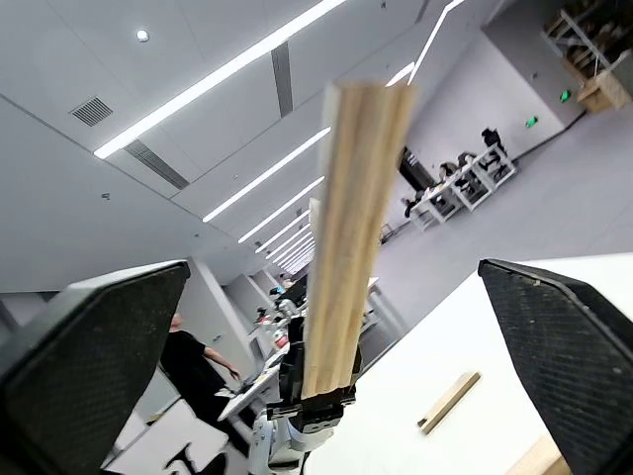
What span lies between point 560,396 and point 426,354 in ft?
2.293

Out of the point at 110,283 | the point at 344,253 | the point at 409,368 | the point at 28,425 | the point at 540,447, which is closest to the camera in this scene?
the point at 28,425

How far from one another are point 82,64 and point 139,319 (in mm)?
2413

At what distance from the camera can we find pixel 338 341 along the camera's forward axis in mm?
204

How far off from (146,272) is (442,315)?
2.767ft

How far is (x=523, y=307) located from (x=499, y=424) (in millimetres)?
426

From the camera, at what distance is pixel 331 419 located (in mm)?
305

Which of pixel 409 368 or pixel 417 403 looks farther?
pixel 409 368

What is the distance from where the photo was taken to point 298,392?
276 mm

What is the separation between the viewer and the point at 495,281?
0.088 metres

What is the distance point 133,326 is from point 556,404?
3.76 inches

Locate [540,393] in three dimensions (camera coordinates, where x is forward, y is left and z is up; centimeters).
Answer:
(7.1, -5.1, -3.3)

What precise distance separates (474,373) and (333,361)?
0.396m

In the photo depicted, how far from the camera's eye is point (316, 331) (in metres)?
0.196

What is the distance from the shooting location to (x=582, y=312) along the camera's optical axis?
0.059 m

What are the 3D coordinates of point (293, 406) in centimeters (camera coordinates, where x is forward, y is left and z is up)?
(28.8, 3.1, -14.6)

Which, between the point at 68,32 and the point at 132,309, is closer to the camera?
the point at 132,309

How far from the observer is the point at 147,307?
0.074 meters

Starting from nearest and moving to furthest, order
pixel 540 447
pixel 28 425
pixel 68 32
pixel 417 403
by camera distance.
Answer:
pixel 28 425 < pixel 540 447 < pixel 417 403 < pixel 68 32

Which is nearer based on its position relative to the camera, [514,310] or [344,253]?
[514,310]

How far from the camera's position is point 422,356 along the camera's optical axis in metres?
0.713

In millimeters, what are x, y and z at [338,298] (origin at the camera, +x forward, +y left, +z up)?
(177, -8, -27)

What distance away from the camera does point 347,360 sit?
0.740 feet
